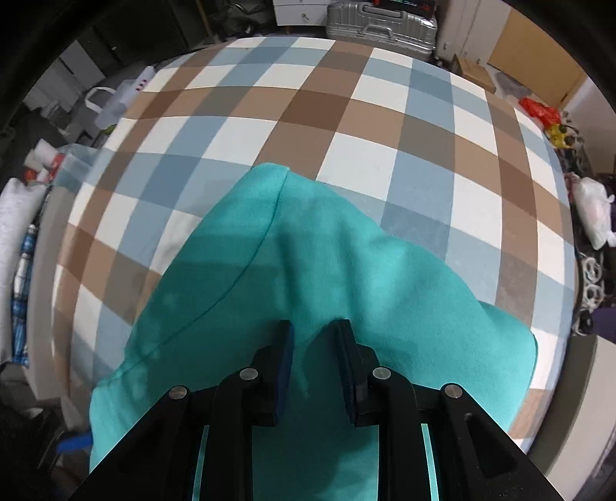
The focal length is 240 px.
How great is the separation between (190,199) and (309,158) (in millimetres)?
110

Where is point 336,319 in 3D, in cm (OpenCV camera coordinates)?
(1.1, 2.6, 11.7)

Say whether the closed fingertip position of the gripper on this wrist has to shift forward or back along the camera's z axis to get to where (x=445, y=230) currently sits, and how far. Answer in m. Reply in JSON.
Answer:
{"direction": "forward", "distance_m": 0.038}

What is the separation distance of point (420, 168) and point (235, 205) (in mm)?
154

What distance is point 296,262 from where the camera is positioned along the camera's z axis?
125mm

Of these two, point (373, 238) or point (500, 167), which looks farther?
point (500, 167)

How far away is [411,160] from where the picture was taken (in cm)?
18.0

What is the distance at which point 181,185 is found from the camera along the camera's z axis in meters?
0.191

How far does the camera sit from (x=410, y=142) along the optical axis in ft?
0.606

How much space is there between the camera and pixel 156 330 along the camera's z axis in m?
0.128

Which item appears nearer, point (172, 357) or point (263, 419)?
point (263, 419)

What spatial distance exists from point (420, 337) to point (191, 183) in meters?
0.216

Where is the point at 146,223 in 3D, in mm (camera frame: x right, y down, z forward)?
(-159, -42, 183)

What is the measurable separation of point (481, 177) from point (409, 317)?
17.1 cm

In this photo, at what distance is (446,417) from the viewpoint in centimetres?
5.4

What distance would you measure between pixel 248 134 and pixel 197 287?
0.508 ft

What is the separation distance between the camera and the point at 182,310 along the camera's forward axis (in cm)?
13.0

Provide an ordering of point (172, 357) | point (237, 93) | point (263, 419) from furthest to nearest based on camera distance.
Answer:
point (237, 93), point (172, 357), point (263, 419)

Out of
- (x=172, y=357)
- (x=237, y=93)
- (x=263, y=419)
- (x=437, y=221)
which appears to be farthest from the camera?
(x=237, y=93)

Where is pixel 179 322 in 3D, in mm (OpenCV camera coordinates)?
(-84, 34, 129)

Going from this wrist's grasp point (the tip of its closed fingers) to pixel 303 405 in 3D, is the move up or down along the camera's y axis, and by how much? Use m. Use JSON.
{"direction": "down", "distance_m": 0.034}

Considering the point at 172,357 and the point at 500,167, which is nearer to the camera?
the point at 172,357

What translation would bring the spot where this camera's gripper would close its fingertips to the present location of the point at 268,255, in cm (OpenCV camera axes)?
(-2.6, -4.4, 0.1)

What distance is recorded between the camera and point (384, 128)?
18.8cm

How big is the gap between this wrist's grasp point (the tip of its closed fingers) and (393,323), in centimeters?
4.3

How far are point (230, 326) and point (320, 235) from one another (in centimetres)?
7.1

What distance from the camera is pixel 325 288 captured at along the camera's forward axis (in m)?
0.120
